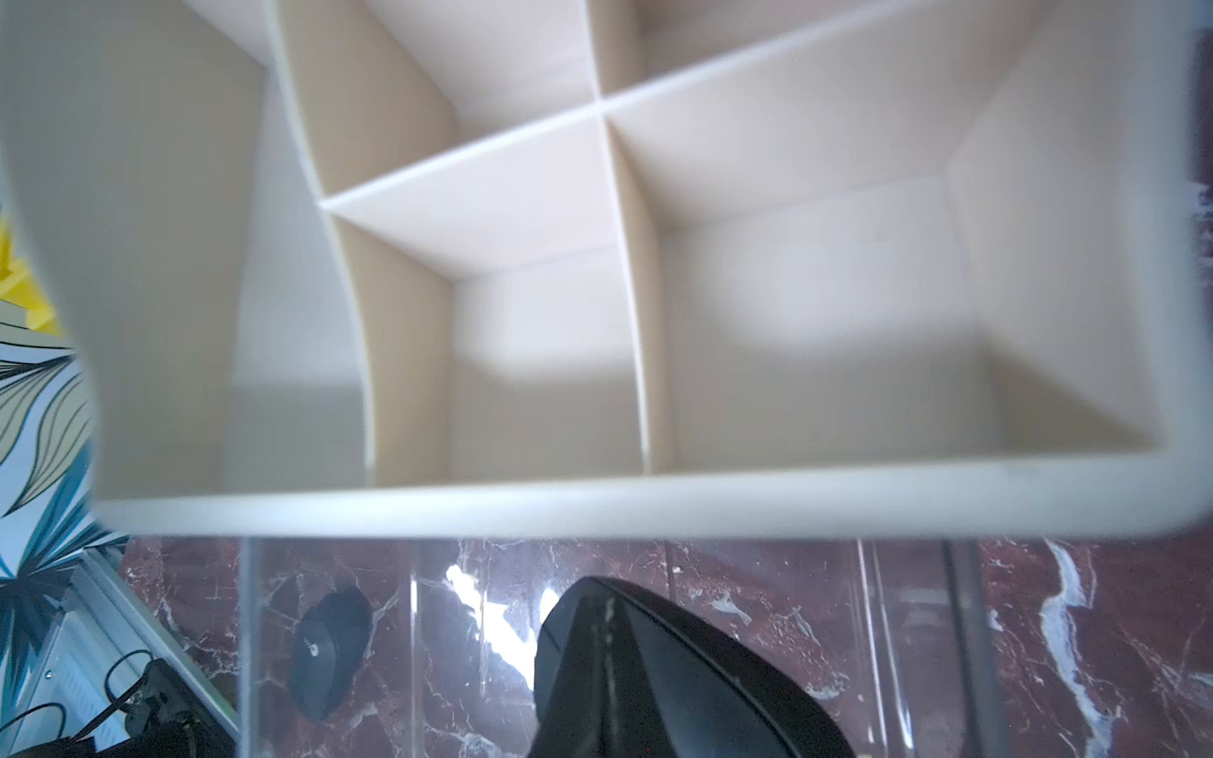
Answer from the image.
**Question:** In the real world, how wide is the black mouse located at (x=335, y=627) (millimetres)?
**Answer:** Approx. 59 mm

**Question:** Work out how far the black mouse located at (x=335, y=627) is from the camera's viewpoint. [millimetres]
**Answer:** Approx. 360 mm

